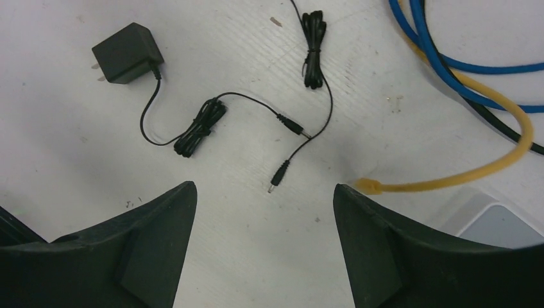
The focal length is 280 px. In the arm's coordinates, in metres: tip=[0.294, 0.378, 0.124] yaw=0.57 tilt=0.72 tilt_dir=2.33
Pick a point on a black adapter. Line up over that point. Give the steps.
Black adapter: at (127, 54)
Where the gripper would land: (286, 152)
Offset right in the picture: about -0.139 m
Offset up in the picture: about 0.088 m
Picture right, in the arm's axes = (cos(yaw), sin(yaw)) = (cos(0.57), sin(0.57)) = (0.842, 0.540)
Picture up, in the arm's axes = (-sin(yaw), cos(yaw)) = (-0.540, 0.842)
Move = offset right * picture right + offset up * picture up = -0.139 * (0.842, 0.540) + 0.088 * (-0.540, 0.842) = (-0.165, -0.001) m
New position = tip + move = (0.294, 0.378) + (-0.165, -0.001) = (0.129, 0.377) m
Distance to move = sqrt((-0.165)^2 + (-0.001)^2) = 0.165 m
Lined up already (within 0.02 m)? 0.165 >= 0.02, so no
